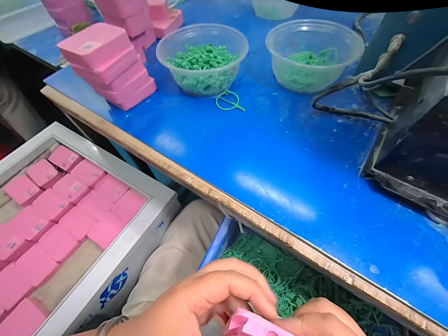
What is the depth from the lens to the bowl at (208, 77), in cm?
33.7
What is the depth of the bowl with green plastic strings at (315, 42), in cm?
33.4
